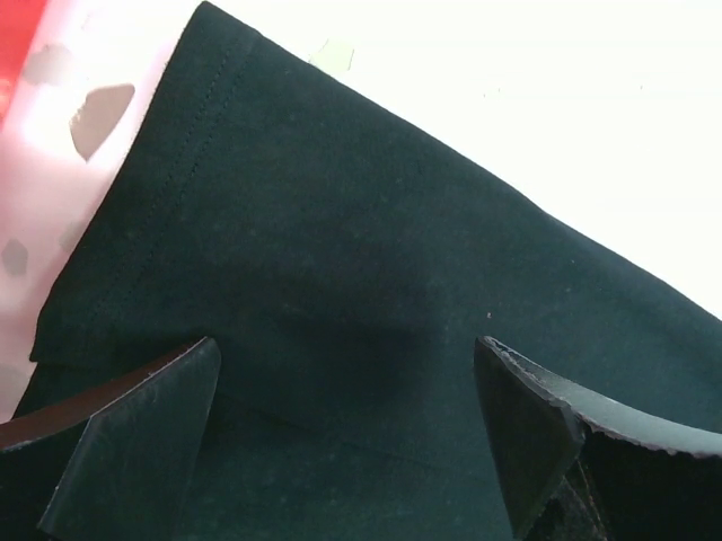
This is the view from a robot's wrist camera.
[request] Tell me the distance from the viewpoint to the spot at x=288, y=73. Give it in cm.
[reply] 15.3 cm
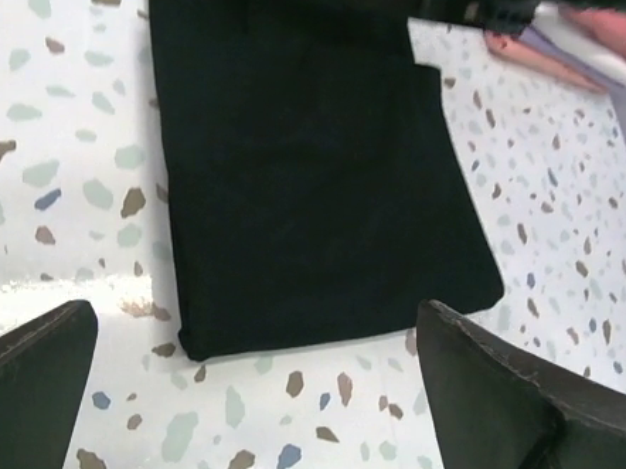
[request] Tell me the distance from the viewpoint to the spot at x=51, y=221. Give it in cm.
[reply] 27.9 cm
